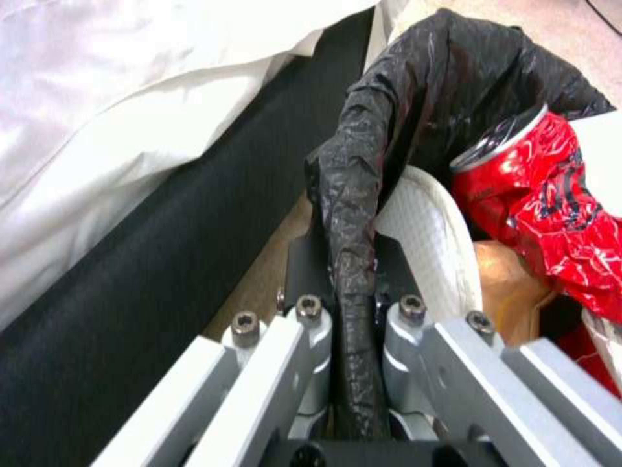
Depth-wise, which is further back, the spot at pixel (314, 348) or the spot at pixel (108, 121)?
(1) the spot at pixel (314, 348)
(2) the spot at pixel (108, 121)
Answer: 2
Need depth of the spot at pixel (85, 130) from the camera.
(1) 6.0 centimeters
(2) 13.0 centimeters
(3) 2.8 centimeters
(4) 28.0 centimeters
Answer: 2
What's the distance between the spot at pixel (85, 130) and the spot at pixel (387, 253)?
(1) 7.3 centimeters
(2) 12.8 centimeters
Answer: 2
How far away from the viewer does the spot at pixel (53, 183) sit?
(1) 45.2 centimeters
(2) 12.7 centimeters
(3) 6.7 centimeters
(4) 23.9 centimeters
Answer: 2
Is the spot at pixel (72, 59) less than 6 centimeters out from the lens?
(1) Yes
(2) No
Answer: 2
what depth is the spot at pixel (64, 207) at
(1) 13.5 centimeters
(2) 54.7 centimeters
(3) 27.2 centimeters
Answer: 1
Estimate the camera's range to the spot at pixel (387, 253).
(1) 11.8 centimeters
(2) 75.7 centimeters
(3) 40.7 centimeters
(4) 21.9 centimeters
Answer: 1
